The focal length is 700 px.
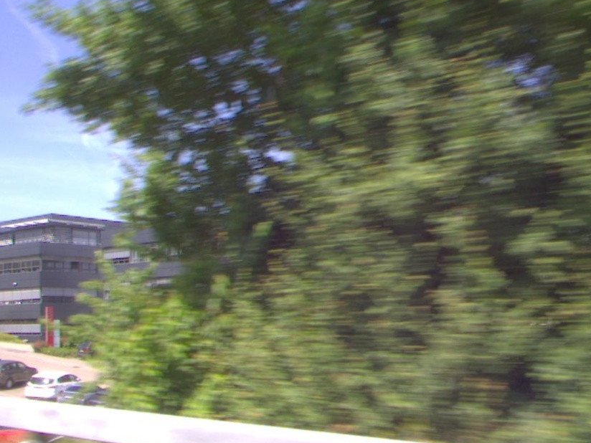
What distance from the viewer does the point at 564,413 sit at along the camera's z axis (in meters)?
4.97

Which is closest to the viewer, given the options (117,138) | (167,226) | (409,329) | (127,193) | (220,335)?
(409,329)

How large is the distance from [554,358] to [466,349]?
84 cm

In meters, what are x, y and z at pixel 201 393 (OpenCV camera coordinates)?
(-1.11, 1.99, 8.57)

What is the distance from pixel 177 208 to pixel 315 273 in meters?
4.73

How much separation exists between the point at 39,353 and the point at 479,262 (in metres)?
68.0

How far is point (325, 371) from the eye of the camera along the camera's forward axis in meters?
6.10

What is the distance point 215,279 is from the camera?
9817 millimetres

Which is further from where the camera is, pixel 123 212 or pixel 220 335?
pixel 123 212

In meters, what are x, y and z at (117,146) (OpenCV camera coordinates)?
(-2.55, -1.02, 11.03)

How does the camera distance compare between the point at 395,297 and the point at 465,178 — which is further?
the point at 395,297

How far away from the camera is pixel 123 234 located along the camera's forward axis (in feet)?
40.3

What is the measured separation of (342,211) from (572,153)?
2095mm

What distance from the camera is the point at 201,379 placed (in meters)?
8.90

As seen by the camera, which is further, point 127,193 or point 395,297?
point 127,193

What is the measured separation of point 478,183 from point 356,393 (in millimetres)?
2281

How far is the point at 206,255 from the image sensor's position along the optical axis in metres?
10.2

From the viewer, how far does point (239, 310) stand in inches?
326

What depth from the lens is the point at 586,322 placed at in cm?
574

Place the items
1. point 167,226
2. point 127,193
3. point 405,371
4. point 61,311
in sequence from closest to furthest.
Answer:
point 405,371
point 167,226
point 127,193
point 61,311

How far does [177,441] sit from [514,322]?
16.6 feet

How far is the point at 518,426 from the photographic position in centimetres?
558

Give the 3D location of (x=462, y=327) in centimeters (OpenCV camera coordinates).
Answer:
(135, 82, 558)
